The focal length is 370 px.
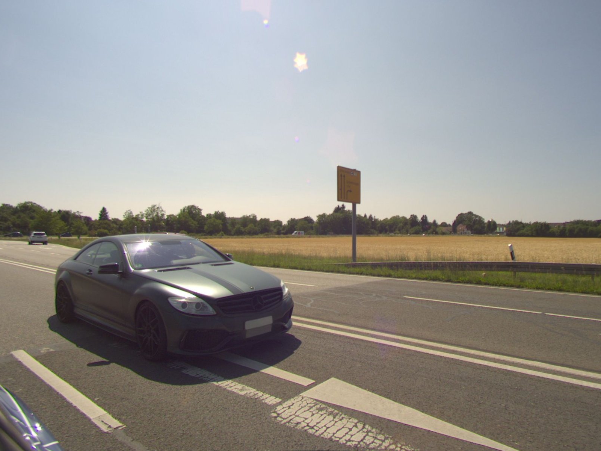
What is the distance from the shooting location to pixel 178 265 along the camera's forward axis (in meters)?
5.98

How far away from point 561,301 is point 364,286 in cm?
492

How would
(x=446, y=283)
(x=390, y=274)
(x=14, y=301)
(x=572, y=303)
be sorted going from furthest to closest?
1. (x=390, y=274)
2. (x=446, y=283)
3. (x=14, y=301)
4. (x=572, y=303)

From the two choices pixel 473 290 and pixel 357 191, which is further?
pixel 357 191

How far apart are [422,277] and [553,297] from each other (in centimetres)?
434

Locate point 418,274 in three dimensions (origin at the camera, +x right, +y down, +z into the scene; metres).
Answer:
(4.18, 1.67, 13.02)

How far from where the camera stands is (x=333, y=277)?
13.6 meters

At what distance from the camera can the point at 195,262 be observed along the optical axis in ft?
20.8

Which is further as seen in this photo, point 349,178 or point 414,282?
point 349,178

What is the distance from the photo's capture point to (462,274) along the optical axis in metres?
12.1

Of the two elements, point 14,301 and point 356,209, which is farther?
point 356,209

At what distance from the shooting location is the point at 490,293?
9.44 metres

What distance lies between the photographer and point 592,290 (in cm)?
951

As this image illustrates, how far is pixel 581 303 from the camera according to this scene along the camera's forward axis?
7.92 meters

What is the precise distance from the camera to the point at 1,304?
8.17m

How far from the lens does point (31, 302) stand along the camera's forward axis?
834cm

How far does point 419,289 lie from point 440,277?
2.66m

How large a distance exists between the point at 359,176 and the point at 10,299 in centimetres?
1606

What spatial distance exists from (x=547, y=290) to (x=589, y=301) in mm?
2042

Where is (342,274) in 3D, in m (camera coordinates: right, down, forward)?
(1.68, 1.90, 14.86)

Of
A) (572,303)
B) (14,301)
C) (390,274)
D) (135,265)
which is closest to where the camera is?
(135,265)

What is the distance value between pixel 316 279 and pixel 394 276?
9.28 feet

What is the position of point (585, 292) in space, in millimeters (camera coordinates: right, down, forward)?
(7538, 1717, 9588)
